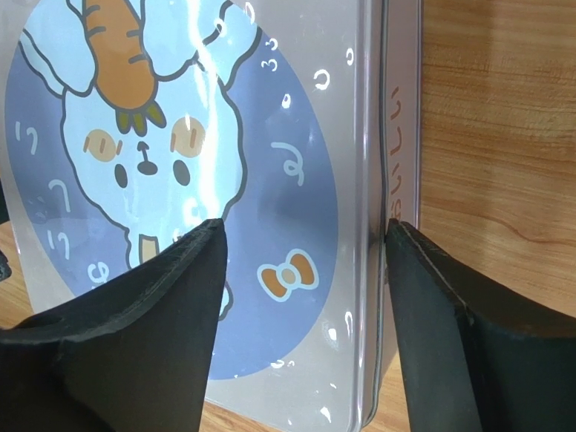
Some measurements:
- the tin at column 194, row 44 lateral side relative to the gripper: left
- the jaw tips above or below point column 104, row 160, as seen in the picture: below
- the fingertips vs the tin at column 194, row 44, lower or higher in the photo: lower
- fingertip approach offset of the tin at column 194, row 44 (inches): 1.8
